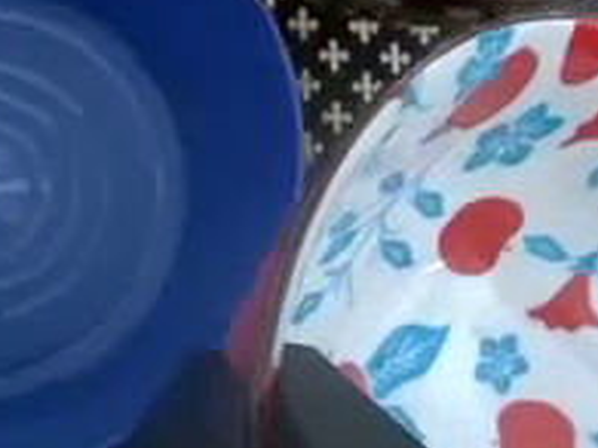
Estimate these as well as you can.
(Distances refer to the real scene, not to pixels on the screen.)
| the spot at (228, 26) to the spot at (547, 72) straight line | 6.8 centimeters |
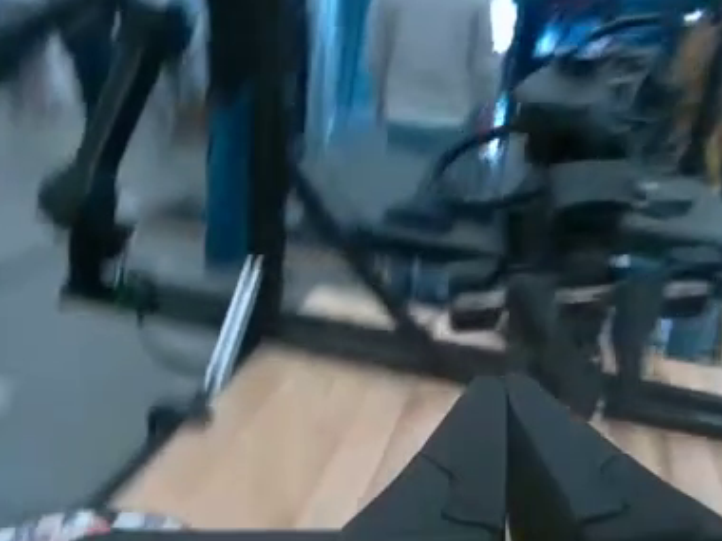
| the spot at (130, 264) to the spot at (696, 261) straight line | 71.7 centimeters |
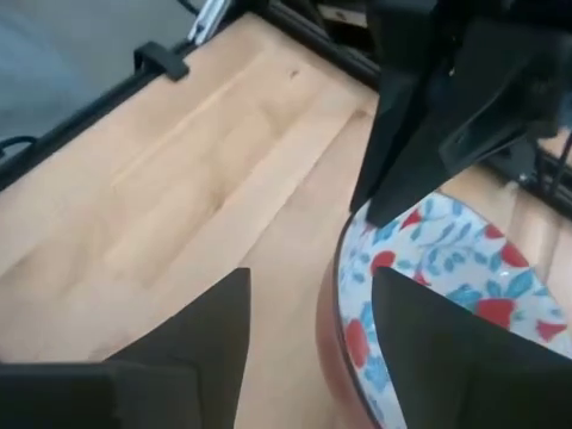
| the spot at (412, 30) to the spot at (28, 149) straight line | 34.0 centimeters |
